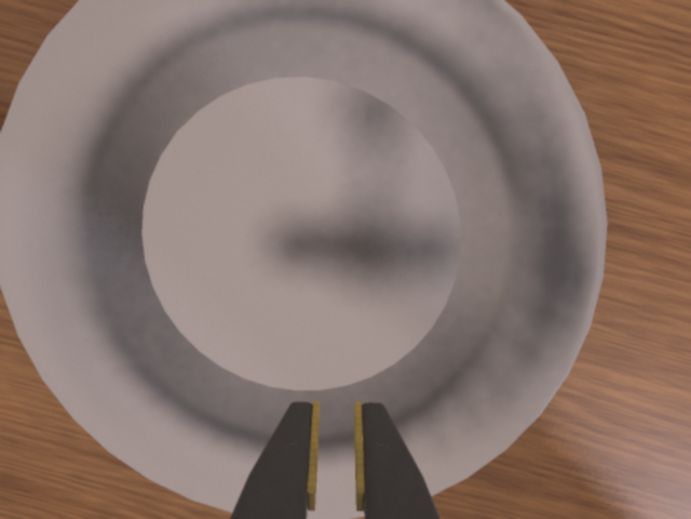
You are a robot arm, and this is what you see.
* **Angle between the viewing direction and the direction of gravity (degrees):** 14°
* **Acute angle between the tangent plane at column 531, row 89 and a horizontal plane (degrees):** 29°
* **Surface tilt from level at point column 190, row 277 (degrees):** 0°
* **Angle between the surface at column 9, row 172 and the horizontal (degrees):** 29°
